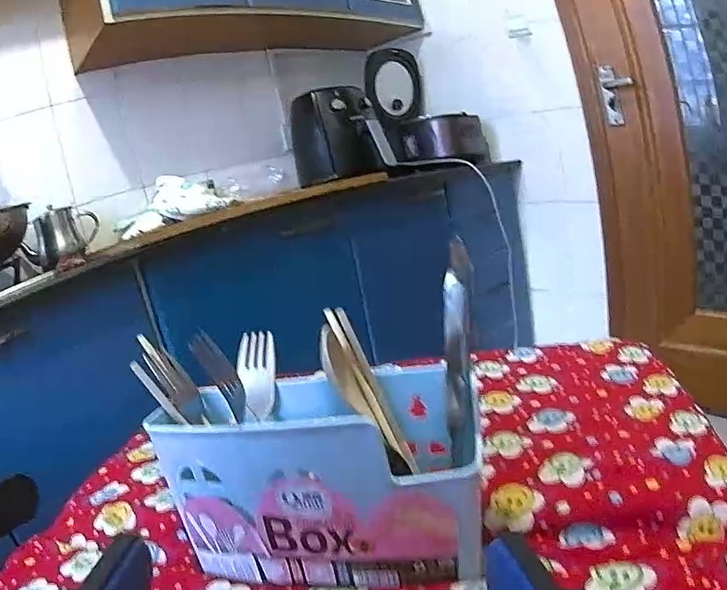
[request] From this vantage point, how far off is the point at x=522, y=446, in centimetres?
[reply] The point at x=522, y=446 sits about 36.0 centimetres away.
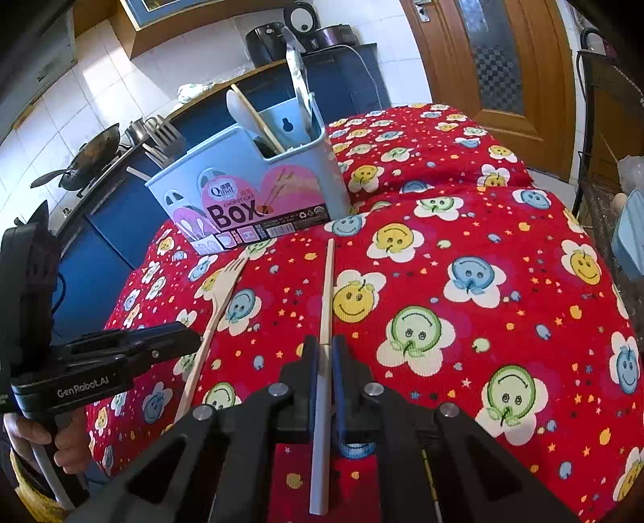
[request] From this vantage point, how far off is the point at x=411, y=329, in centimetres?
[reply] The point at x=411, y=329 sits about 12.0 centimetres away.
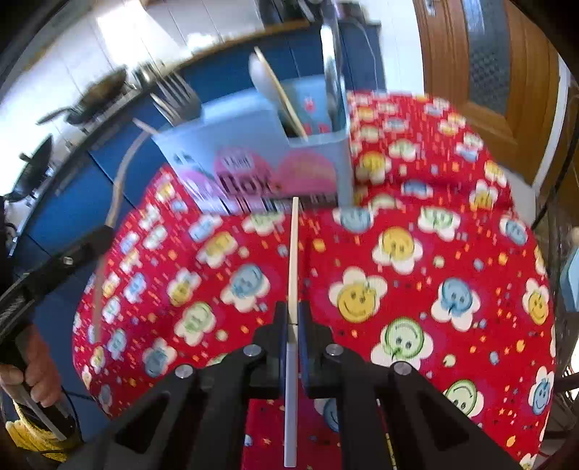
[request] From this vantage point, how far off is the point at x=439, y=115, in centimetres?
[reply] The point at x=439, y=115 sits about 25.4 centimetres away.
